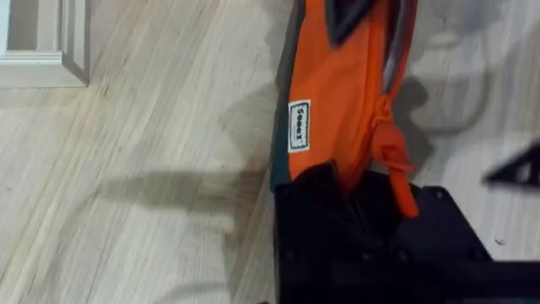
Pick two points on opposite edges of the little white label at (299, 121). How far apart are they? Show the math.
True size ≈ 3.3 cm
Edge pixels: (299, 100), (299, 151)
Size in the image = 151 − 100 = 51 px
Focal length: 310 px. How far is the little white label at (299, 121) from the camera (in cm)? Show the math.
Distance from the camera = focal length × true size / size in the image = 310 × 3.3 / 51 = 20.1 cm
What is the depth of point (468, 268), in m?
0.107
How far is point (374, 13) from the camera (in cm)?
17.6
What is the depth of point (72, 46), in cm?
24.5
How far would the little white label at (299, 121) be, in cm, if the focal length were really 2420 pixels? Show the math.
Distance from the camera = focal length × true size / size in the image = 2420 × 3.3 / 51 = 156.6 cm
